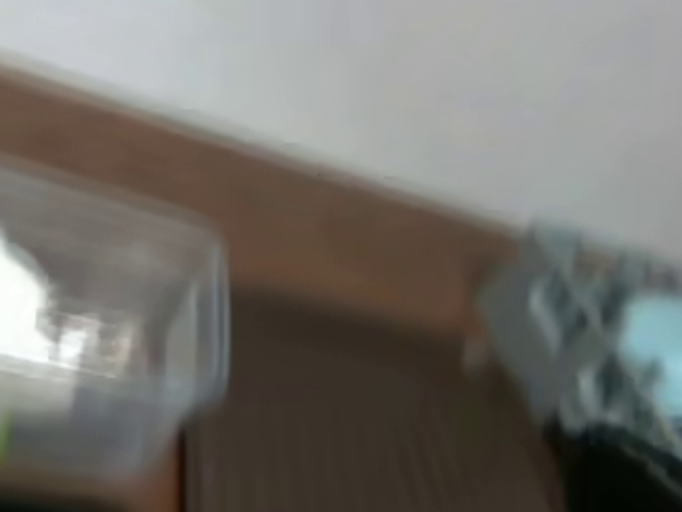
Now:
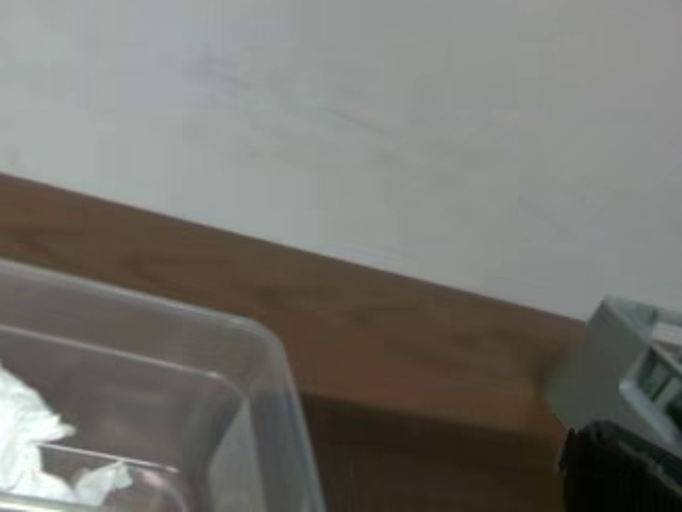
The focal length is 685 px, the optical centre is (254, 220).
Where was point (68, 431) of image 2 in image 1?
[57, 299]
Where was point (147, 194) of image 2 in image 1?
[147, 95]
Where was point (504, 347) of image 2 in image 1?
[450, 255]
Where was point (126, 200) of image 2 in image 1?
[128, 100]
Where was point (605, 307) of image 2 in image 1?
[533, 234]
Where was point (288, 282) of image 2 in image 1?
[264, 184]
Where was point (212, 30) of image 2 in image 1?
out of view
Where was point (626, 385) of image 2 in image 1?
[535, 299]
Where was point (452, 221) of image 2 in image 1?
[421, 139]
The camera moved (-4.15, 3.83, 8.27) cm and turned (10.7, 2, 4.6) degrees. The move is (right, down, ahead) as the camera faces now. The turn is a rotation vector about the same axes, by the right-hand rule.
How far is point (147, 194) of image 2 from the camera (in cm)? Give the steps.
Same point in image 1: (147, 95)
Lens distortion: small
Without the rotation = (147, 95) rotated by (-10.7, -2, -4.6) degrees = (120, 234)
Shift in y = 234 - 194 = 40 px
Pixels from centre = 234 - 220 = 14 px
Depth = (focal length * move down - pixels from centre * move ahead) / shift = (685 * 3.83 - 14 * 8.27) / 40 = (2623.55 - 115.78) / 40 = 2507.77 / 40 = 62.7 cm
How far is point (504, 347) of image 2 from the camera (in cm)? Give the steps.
Same point in image 1: (450, 255)
Lens distortion: small
Without the rotation = (450, 255) rotated by (-10.7, -2, -4.6) degrees = (436, 370)
Shift in x = 436 - 504 = -68 px
Pixels from centre = 436 - 254 = 182 px
Depth = (focal length * move right - pixels from centre * move ahead) / shift = (685 * (-4.15) - 182 * 8.27) / (-68) = (-2842.75 - 1505.14) / (-68) = -4347.89 / (-68) = 63.9 cm
